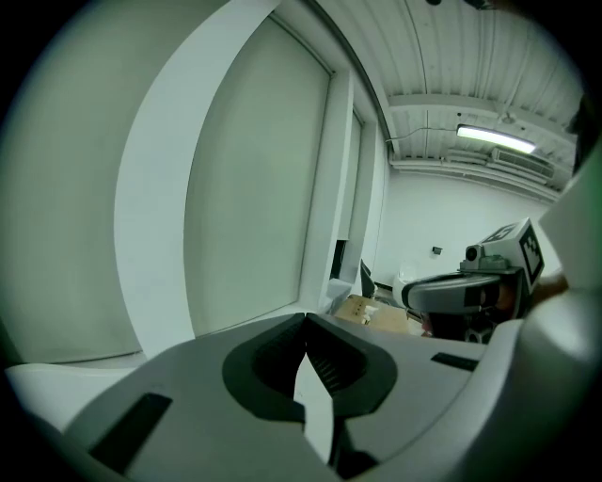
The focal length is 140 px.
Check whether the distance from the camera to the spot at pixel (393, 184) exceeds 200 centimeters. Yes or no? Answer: Yes.
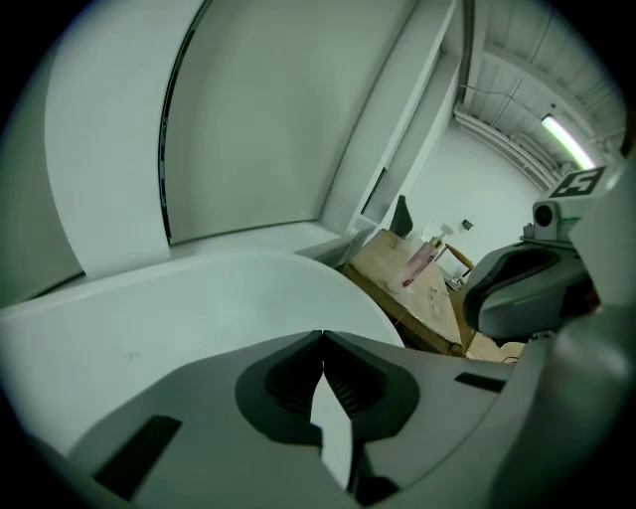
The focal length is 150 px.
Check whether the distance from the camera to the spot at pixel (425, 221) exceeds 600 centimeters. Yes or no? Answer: No.
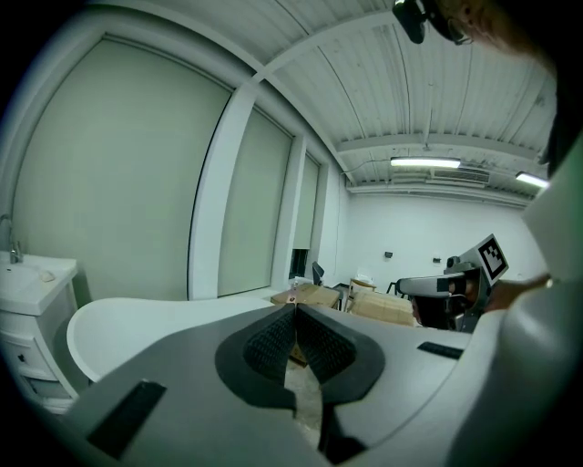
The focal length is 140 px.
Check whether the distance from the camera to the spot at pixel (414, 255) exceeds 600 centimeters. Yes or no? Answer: No.
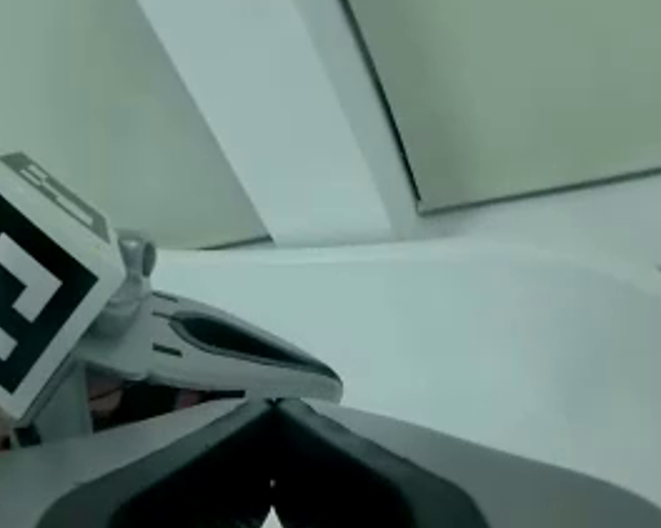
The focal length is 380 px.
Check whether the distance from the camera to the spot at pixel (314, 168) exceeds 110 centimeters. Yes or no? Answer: No.
